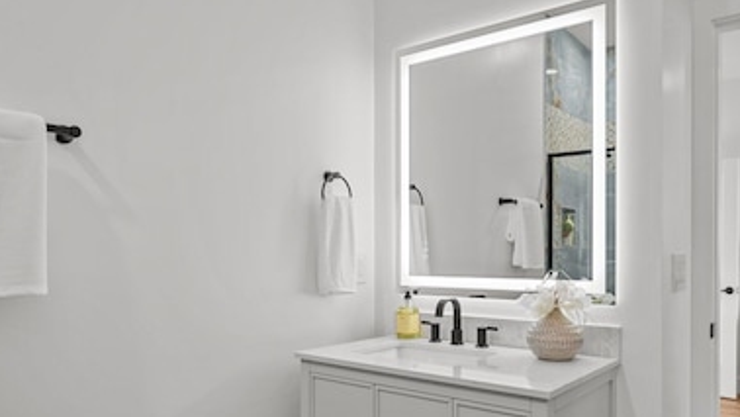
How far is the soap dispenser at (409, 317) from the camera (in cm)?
235.2
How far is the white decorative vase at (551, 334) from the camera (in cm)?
191.0
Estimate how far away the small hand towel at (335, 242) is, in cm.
224.2
